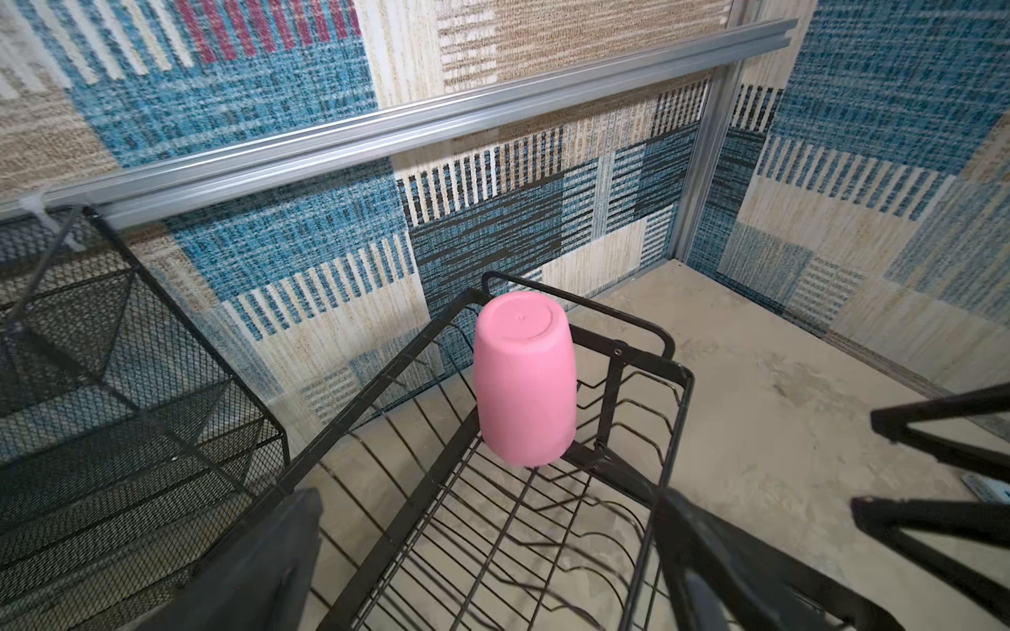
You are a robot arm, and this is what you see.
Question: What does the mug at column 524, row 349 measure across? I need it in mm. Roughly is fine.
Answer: 66

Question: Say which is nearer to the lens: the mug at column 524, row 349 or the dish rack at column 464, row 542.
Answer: mug

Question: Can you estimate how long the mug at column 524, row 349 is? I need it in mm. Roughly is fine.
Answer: 119

